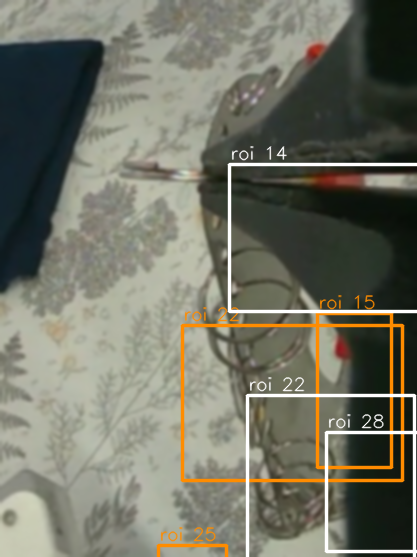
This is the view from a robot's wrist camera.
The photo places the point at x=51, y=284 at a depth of 22 in.
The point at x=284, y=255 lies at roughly 4 in from the camera.
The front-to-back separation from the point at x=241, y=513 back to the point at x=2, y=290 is 4 in.
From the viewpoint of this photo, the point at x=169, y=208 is 22 in away.
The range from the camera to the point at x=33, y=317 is 22 in.
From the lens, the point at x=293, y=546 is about 17 in away.
